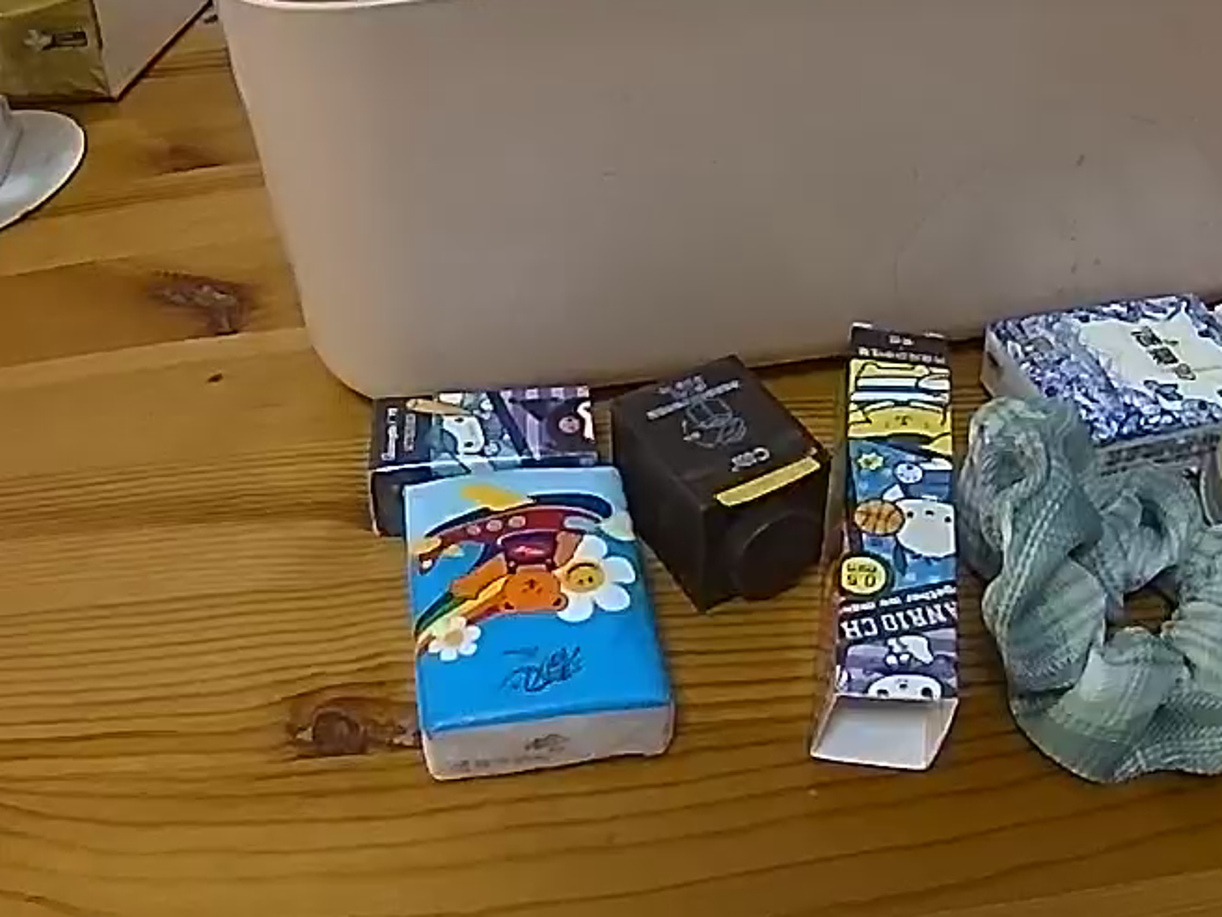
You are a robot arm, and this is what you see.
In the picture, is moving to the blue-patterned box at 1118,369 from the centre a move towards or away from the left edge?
away from
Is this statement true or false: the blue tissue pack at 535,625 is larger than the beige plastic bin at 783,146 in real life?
false
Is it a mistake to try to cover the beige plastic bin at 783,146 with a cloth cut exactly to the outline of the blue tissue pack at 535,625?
yes
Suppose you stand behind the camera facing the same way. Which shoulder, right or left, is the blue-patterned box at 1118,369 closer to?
right
